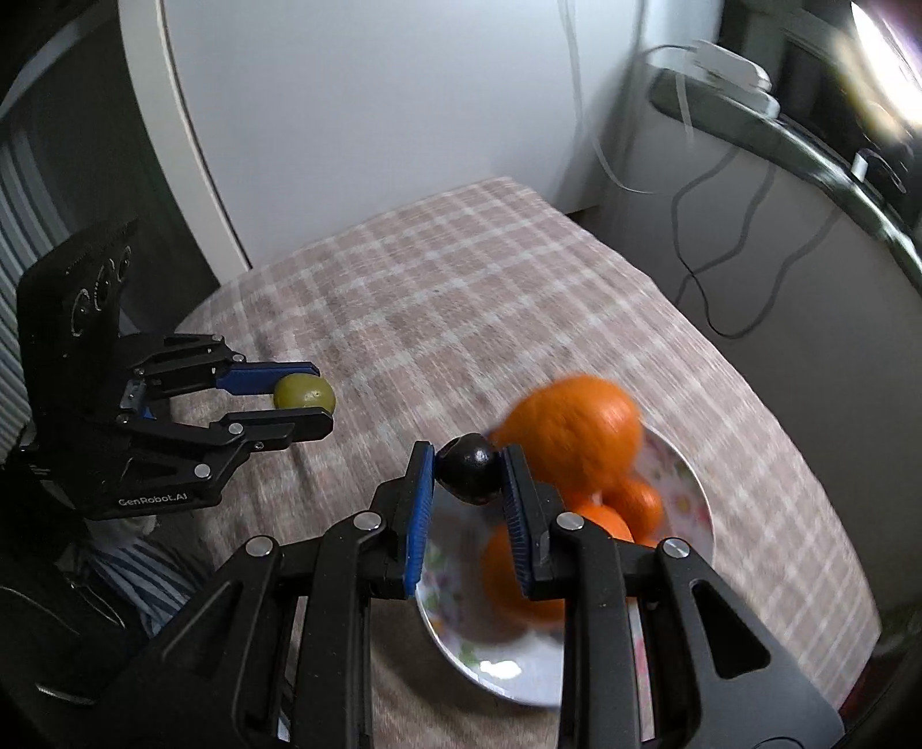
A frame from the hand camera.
Depth reading at the flowery plate at <688, 490>?

The picture puts the flowery plate at <688, 490> at a depth of 7.0 inches.

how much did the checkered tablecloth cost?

I can't tell the tablecloth's price from a photo.

the small dark plum at <468, 468> how wide

To grasp the small dark plum at <468, 468>, the gripper must open about 0.8 inches.

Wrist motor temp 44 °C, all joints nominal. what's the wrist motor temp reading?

44 °C

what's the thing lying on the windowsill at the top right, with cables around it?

It's a white plastic device, possibly a power strip or adapter, but I can't tell exactly which.

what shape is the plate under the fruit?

Round

